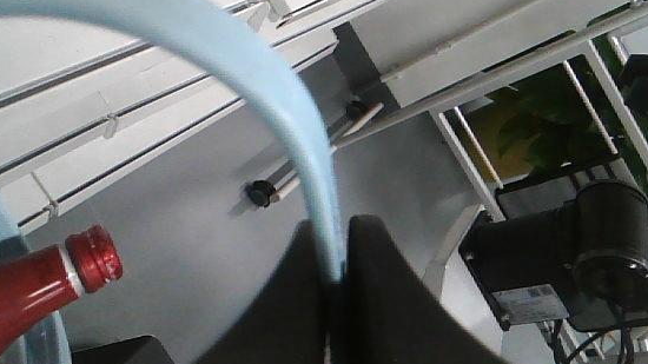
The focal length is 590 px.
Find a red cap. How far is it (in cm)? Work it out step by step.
Position in the image: (92, 249)
Endpoints: (83, 232), (106, 283)
Size in pixels = sqrt((106 - 83)^2 + (283 - 232)^2) = 56 px
Actual size: about 2.6 cm
Depth = focal length * actual size / size in pixels = 590 * 2.6 / 56 = 27.4 cm
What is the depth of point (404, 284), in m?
0.091
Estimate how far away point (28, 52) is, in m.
0.366
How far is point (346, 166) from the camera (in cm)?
165.7
